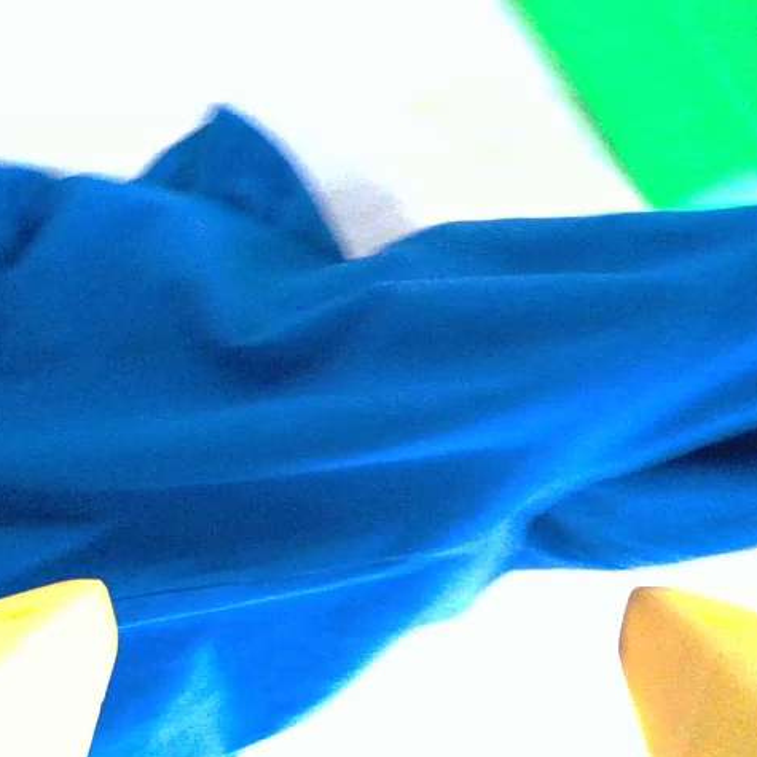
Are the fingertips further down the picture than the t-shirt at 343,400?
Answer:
yep
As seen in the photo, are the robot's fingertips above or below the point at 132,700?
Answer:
above
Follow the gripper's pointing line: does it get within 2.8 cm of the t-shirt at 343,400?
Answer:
yep
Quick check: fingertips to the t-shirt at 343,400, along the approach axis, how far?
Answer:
3.7 in
